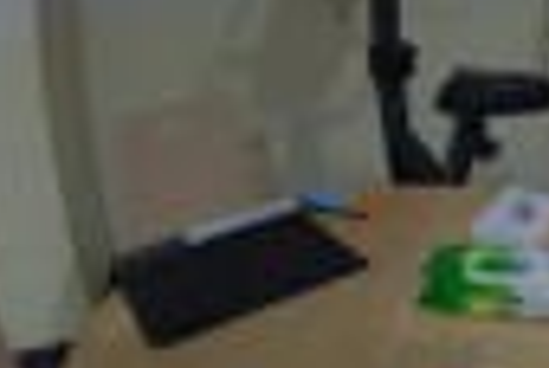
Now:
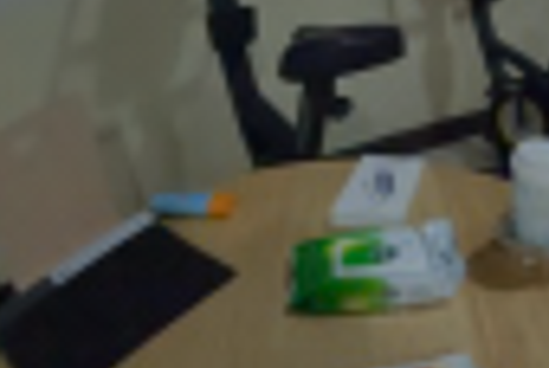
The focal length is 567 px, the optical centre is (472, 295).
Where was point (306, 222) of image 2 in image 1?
[445, 233]
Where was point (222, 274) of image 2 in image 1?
[356, 263]
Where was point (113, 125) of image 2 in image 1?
[261, 135]
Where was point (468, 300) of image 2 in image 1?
out of view
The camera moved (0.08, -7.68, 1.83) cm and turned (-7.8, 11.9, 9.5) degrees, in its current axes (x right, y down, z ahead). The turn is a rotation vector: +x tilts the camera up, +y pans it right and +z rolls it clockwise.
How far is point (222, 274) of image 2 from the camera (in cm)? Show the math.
Match in image 1: (356, 263)
Lens distortion: too large to triangulate
Estimated depth ≈ 69.6 cm
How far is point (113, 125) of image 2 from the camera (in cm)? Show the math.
Match in image 1: (261, 135)
Lens distortion: too large to triangulate
Estimated depth ≈ 175.4 cm
